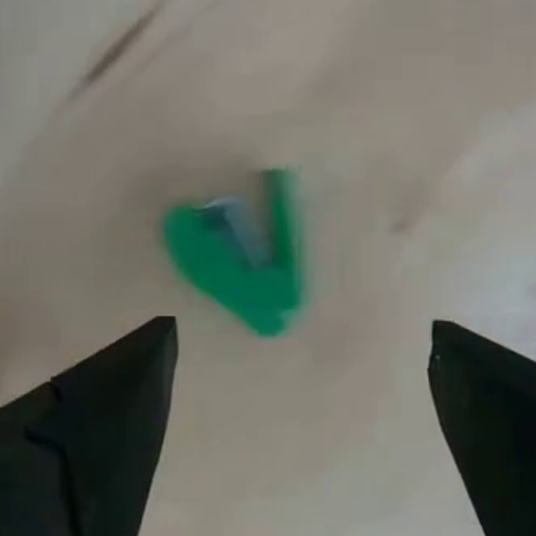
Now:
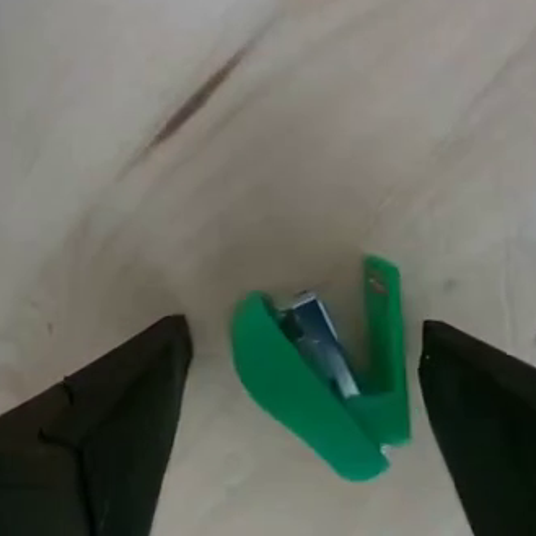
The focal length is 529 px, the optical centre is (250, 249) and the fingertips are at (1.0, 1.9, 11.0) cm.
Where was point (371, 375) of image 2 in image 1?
[272, 253]
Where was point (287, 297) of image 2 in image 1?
[204, 198]
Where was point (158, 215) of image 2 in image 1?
[93, 141]
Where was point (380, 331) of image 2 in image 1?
[279, 224]
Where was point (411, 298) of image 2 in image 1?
[296, 198]
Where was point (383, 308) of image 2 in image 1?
[279, 205]
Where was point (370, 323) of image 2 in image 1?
[267, 214]
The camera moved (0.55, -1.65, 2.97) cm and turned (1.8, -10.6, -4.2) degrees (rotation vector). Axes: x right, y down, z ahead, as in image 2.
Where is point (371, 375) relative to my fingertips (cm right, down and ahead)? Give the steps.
In image 1: (272, 253)
Lens distortion: small
With the camera's turn undone = (272, 253) rotated by (-1.8, 10.6, 4.2) degrees = (371, 275)
Parallax in y = 275 − 375 = -100 px
Pixels from centre = 275 − 249 = 26 px
Depth = (focal length × move down − pixels from centre × move ahead) / parallax = (529 × (-1.65) − 26 × 2.97) / (-100) = (-872.85 − 77.22) / (-100) = -950.07 / (-100) = 9.5 cm
Right of the camera = (x − centre x) × depth / focal length = (371 − 250) × 9.5 / 529 = 2.2 cm
Down from the camera = (y − centre y) × depth / focal length = (375 − 249) × 9.5 / 529 = 2.3 cm
Offset = (right, down, depth) − fingertips = (2.2, 2.3, 9.5) − (1.0, 1.9, 11.0) = (1.2, 0.4, -1.5) cm
Between the fingers? yes
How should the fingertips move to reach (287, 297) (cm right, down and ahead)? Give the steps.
In image 1: (204, 198)
Lens distortion: small
With the camera's turn undone = (204, 198) rotated by (-1.8, 10.6, 4.2) degrees = (305, 215)
Parallax in y = 215 − 297 = -82 px
Pixels from centre = 215 − 249 = -34 px
Depth = (focal length × move down − pixels from centre × move ahead) / parallax = (529 × (-1.65) − (-34) × 2.97) / (-82) = (-872.85 − (-100.98)) / (-82) = -771.87 / (-82) = 9.4 cm
Right of the camera = (x − centre x) × depth / focal length = (287 − 250) × 9.4 / 529 = 0.7 cm
Down from the camera = (y − centre y) × depth / focal length = (297 − 249) × 9.4 / 529 = 0.9 cm
Offset = (right, down, depth) − fingertips = (0.7, 0.9, 9.4) − (1.0, 1.9, 11.0) = (-0.3, -1.0, -1.6) cm
Between the fingers? maybe
